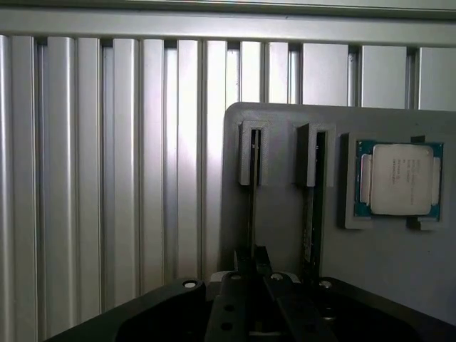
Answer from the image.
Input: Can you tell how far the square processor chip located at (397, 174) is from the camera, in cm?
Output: It's about 16.4 cm away.
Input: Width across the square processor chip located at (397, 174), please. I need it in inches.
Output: Somewhere near 2.0 in.
